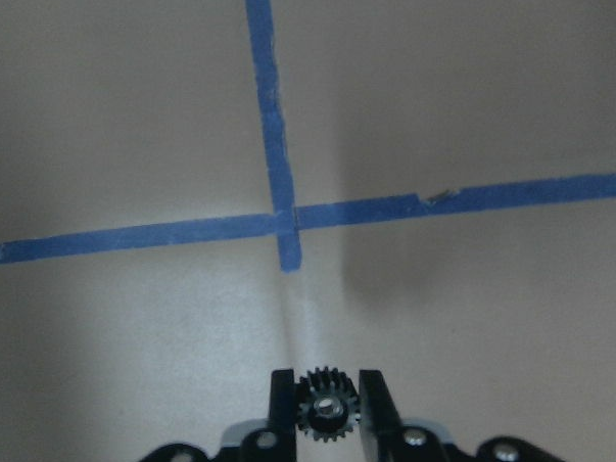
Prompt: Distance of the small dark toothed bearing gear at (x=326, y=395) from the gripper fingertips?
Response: It's 0.9 cm.

